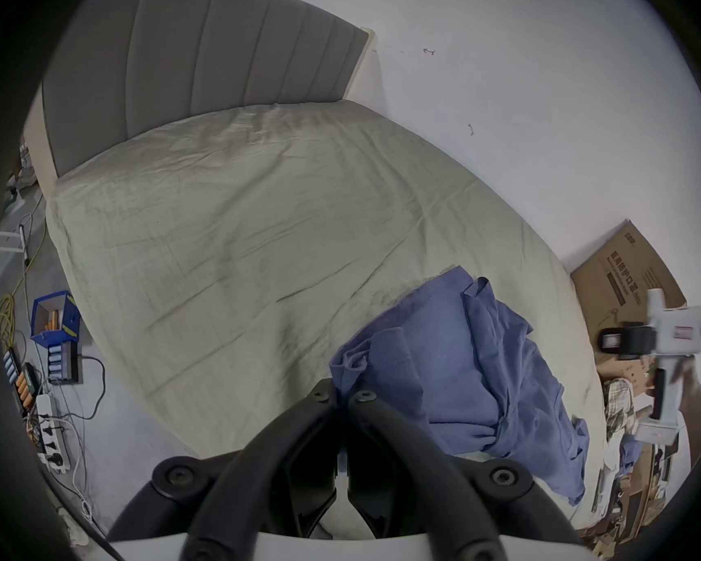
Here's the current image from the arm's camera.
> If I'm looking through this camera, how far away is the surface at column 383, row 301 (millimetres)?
260 millimetres
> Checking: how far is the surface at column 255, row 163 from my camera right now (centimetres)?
31.8 centimetres
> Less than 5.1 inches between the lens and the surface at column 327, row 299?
no
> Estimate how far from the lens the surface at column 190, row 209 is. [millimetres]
225 millimetres
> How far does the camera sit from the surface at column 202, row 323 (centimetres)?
16.8 centimetres
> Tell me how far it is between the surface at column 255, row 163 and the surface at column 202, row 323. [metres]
0.271 metres
